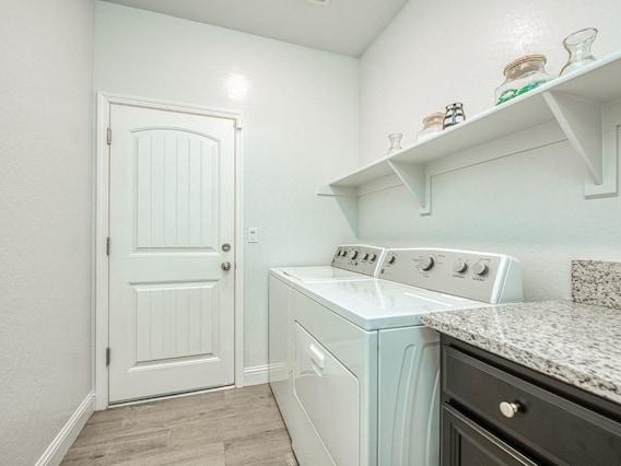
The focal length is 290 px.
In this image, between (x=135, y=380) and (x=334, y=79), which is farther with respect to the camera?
(x=334, y=79)

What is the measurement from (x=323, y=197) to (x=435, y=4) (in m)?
1.41

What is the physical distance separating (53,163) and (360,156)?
2042 mm

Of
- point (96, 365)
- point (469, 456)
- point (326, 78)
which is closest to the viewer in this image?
point (469, 456)

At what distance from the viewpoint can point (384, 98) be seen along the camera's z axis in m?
2.17

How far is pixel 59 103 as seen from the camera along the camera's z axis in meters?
1.50

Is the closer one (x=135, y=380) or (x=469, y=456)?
(x=469, y=456)

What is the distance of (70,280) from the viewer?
1601 mm

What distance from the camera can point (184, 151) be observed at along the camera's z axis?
208 cm

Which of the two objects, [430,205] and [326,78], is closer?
[430,205]

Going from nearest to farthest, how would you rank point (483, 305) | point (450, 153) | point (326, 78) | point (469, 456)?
1. point (469, 456)
2. point (483, 305)
3. point (450, 153)
4. point (326, 78)

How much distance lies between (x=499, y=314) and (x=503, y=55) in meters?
1.15

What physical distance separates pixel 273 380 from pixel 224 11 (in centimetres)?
256

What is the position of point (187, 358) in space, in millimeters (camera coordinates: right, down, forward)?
(-864, 882, 2052)

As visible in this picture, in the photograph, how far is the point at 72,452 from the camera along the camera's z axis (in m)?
1.49

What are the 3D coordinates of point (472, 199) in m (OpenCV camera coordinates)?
(0.79, -0.16, 1.40)

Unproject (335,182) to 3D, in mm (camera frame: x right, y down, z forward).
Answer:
(197, -401, 2289)

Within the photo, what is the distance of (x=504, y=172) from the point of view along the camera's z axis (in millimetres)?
1242

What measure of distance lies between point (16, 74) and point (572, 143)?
2.03 metres

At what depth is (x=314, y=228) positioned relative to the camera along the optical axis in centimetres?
238

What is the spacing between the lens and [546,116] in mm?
1023

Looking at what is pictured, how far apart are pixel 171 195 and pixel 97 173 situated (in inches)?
17.6

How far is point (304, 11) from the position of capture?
6.58 ft
